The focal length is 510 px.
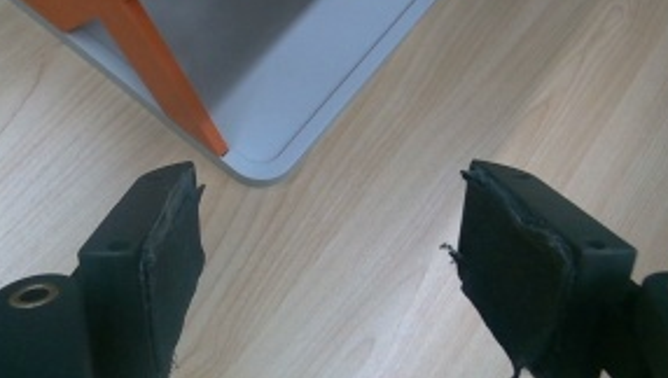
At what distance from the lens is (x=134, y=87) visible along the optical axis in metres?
0.263

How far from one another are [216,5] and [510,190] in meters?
0.247

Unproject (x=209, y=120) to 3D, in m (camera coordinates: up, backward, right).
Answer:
(0.033, -0.245, -0.061)

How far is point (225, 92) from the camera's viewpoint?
279 millimetres

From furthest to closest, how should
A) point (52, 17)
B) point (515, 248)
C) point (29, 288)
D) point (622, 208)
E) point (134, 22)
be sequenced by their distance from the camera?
point (622, 208)
point (52, 17)
point (134, 22)
point (515, 248)
point (29, 288)

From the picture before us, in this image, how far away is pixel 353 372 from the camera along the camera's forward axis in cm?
25.4

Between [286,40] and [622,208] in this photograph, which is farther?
[622,208]

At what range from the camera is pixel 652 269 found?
12.41 inches

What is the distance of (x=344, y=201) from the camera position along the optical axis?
28.2cm

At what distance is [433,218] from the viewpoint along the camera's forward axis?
291 millimetres

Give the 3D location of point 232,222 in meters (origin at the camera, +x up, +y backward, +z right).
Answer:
(-0.018, -0.263, -0.054)

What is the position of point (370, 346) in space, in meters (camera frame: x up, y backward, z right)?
(-0.081, -0.260, 0.018)

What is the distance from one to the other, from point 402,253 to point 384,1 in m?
0.157

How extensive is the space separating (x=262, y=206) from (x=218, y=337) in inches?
2.81

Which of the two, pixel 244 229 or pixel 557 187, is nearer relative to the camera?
pixel 244 229

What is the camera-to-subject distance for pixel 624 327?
77 mm

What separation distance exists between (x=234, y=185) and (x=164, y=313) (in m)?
0.190

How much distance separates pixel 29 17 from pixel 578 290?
11.93 inches

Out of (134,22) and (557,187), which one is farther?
(557,187)

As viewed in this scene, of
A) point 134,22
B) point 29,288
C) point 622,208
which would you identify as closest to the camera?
point 29,288

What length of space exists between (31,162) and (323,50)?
17.1 cm

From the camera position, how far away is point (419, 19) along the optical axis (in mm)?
326

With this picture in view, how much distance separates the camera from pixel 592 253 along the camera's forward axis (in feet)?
0.249
